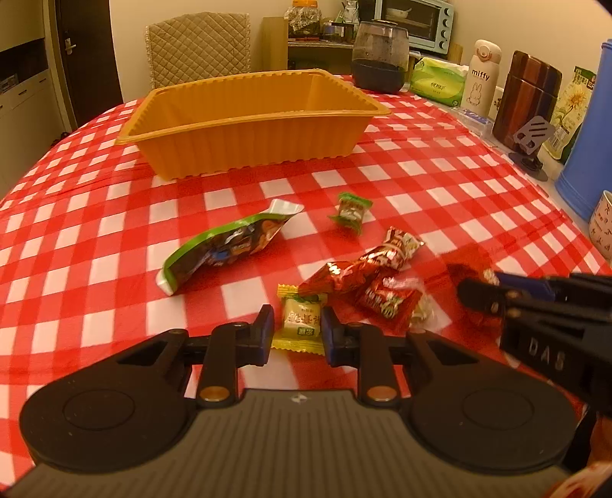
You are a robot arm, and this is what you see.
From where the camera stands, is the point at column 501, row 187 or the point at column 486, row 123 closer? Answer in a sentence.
The point at column 501, row 187 is nearer.
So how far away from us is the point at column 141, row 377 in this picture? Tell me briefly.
Estimated at 61 mm.
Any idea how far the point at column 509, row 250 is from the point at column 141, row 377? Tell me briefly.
Approximately 301 mm.
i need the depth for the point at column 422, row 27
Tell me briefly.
1013 mm, roughly.
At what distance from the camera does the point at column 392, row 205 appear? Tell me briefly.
Estimated at 264 mm.
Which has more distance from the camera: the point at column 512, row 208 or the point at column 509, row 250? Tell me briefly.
Looks like the point at column 512, row 208.
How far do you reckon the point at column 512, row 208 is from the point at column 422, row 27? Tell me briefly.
Estimated: 1304 mm.
